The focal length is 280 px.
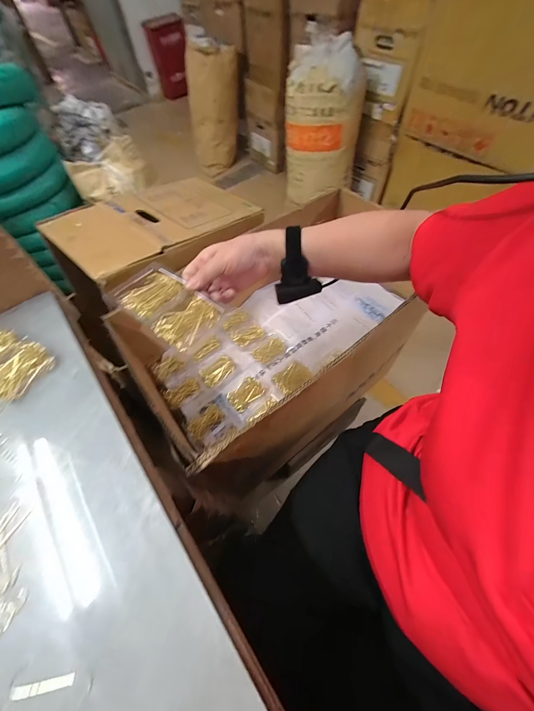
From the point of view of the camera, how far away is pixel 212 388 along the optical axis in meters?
0.591

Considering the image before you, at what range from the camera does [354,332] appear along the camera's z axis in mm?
647

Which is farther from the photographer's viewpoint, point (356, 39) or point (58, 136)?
point (356, 39)

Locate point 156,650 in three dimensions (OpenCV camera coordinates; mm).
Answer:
(-84, 226, 217)

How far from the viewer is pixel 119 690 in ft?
0.682

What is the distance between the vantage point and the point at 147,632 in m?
0.224

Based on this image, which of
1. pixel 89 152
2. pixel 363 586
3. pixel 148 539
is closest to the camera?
pixel 148 539

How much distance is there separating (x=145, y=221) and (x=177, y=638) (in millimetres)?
759

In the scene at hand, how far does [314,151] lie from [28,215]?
1341 millimetres

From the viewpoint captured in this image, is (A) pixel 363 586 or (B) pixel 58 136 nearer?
(A) pixel 363 586

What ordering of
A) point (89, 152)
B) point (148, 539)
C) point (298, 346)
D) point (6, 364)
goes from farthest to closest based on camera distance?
point (89, 152) > point (298, 346) > point (6, 364) > point (148, 539)

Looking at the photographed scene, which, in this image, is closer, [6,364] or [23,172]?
[6,364]

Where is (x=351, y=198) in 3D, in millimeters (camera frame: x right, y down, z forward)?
(201, -372, 674)

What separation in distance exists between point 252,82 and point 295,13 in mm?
688

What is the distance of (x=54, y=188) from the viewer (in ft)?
3.560

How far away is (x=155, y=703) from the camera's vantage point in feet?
0.662

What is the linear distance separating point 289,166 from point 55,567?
183.8 centimetres

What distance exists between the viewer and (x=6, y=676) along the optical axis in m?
0.215

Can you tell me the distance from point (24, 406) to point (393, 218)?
0.495m

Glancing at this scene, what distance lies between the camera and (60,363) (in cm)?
36.7

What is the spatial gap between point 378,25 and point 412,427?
5.898 feet

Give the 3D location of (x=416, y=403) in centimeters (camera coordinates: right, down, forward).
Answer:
(21.5, 6.9, 40.9)

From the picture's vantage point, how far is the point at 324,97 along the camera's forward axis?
1329mm
